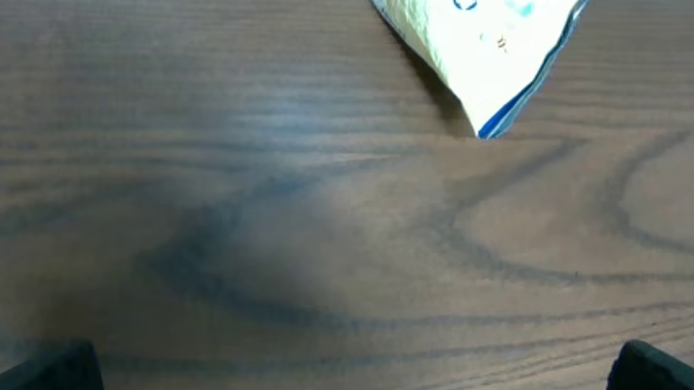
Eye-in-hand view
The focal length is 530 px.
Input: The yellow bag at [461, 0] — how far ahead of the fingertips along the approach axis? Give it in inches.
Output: 6 in.
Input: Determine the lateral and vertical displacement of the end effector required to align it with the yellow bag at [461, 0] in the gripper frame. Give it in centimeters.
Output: Right by 5 cm, then up by 4 cm.
